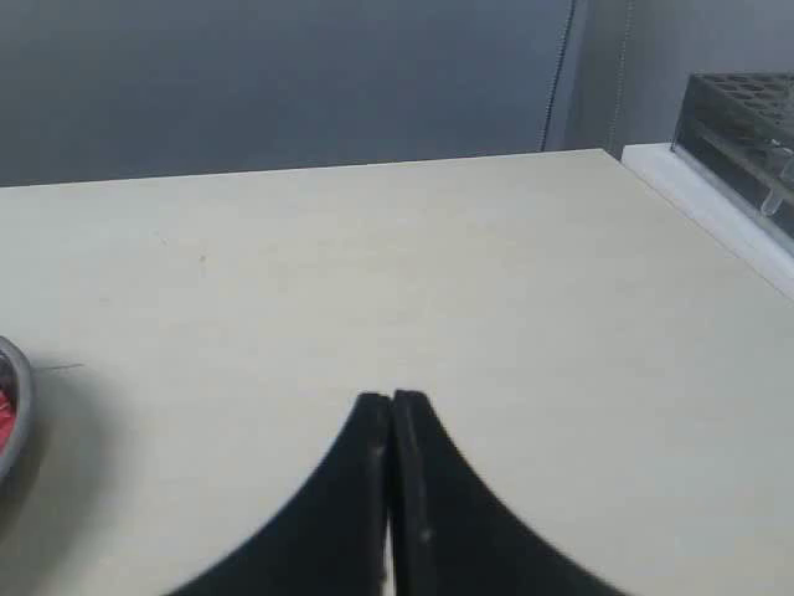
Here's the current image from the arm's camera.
- fingertips → the steel bowl at (22, 391) (centimeters): 28
